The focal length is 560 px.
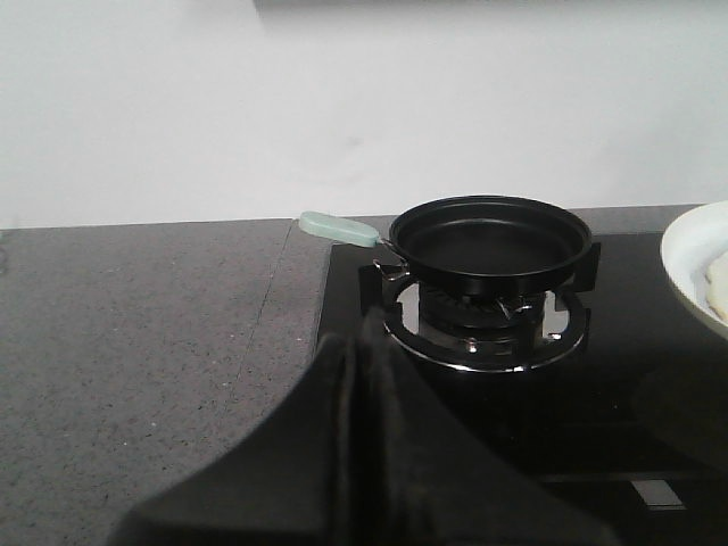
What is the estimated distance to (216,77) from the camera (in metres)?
0.692

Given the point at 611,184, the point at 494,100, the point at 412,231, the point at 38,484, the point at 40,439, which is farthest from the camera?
the point at 611,184

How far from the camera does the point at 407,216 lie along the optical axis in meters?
0.523

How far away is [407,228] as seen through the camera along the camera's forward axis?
0.518m

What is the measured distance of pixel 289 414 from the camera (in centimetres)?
8.5

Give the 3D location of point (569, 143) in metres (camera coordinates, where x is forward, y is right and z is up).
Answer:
(0.725, 0.264, 0.134)

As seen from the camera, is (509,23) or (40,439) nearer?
(40,439)

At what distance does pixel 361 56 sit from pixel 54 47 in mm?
368

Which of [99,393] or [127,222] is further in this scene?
[127,222]

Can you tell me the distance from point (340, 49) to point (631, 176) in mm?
415

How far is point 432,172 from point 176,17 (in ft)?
1.197

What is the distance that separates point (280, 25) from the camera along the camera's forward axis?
0.665 metres

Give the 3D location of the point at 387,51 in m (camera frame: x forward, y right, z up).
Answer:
(0.678, 0.027, 0.237)

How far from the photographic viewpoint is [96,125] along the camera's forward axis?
71.8 centimetres

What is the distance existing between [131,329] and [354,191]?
0.344m

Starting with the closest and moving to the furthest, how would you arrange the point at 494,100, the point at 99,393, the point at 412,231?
the point at 99,393
the point at 412,231
the point at 494,100

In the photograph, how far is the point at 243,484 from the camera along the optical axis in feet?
0.206

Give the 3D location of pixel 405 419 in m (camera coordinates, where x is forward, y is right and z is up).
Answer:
(0.083, 0.006, -0.025)

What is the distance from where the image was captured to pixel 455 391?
419mm

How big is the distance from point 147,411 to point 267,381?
0.298 ft

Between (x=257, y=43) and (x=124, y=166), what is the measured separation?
9.60 inches

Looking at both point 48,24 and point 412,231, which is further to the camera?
point 48,24

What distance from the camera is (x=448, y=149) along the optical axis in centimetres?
73.0
